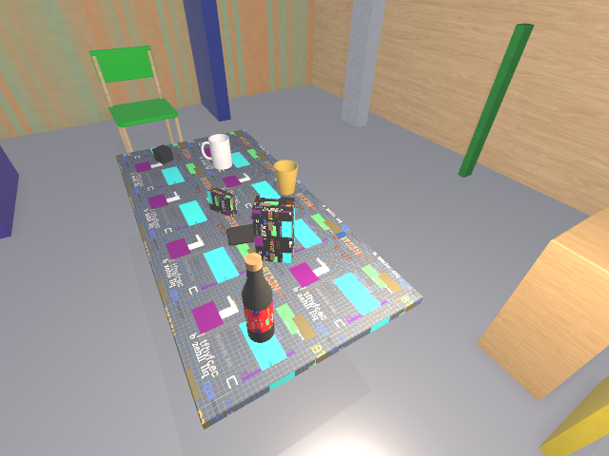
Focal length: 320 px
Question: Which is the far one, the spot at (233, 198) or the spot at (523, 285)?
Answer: The spot at (523, 285) sits farther back.

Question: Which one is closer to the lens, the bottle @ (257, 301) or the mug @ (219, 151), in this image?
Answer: Should be the bottle.

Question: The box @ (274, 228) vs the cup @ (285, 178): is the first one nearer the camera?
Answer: Yes.

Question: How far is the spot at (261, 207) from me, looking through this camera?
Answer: The camera is 77.2 cm from the spot at (261, 207).

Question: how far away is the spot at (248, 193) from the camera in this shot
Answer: Somewhere near 112.3 cm.

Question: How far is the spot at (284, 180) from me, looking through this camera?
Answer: I'd say 107.1 cm.

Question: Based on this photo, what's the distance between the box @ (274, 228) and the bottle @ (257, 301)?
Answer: Around 23.9 cm, point to point.

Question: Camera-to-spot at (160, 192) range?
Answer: 111.3 cm.

